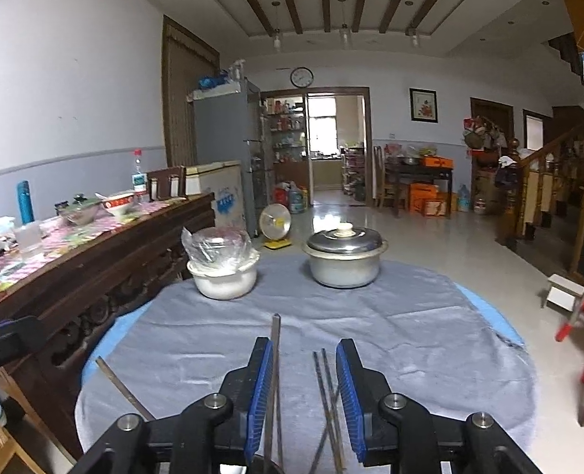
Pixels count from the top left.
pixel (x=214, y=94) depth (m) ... 2.9
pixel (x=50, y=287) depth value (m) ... 0.4
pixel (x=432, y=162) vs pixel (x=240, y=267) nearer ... pixel (x=240, y=267)
